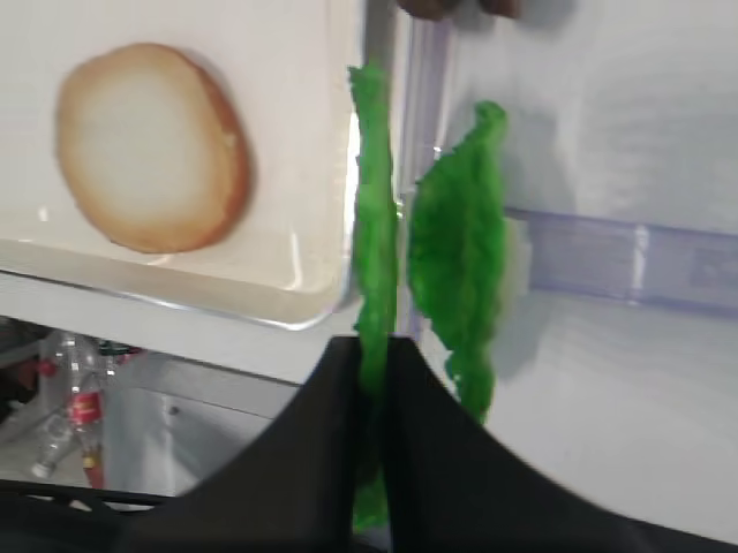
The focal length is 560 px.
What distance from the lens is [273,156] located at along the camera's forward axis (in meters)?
0.265

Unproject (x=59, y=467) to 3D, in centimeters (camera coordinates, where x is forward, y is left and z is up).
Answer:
(113.8, 62.7, -41.7)

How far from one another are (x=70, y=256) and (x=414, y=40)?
0.210 metres

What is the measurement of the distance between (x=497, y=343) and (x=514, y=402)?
0.029m

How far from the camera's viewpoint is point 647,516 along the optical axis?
0.833 ft

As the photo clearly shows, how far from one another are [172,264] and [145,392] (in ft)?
1.272

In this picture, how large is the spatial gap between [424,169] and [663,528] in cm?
19.3

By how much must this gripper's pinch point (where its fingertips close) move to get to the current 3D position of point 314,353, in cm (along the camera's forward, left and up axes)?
(16.0, 2.9, -2.2)

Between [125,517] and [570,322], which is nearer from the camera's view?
[570,322]

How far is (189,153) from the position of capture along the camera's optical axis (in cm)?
25.9

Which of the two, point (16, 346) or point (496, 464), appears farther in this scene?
point (16, 346)

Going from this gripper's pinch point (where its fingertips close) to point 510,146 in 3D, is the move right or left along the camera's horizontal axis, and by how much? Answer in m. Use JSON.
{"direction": "right", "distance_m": 0.059}

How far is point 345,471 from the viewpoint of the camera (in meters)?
0.078

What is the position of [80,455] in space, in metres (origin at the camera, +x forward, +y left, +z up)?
(1.118, 0.575, -0.387)

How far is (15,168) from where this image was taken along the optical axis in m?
0.306

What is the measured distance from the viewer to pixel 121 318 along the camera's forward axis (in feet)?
1.003

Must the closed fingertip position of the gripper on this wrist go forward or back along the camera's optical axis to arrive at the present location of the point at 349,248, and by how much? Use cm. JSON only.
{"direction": "forward", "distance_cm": 12.9}

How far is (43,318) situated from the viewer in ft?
1.044

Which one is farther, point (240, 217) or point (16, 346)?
point (16, 346)

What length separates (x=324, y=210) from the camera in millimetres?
265

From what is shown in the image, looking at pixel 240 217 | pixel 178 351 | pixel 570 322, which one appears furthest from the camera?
pixel 178 351

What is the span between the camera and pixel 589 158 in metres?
0.232

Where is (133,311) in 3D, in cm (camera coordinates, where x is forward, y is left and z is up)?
(30.3, 12.8, -2.8)

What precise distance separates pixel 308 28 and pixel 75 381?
100.2 centimetres

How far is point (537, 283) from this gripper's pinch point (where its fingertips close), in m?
0.145

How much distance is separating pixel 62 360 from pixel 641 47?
1116 millimetres

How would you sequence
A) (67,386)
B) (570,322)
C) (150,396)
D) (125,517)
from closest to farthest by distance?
(570,322) → (125,517) → (150,396) → (67,386)
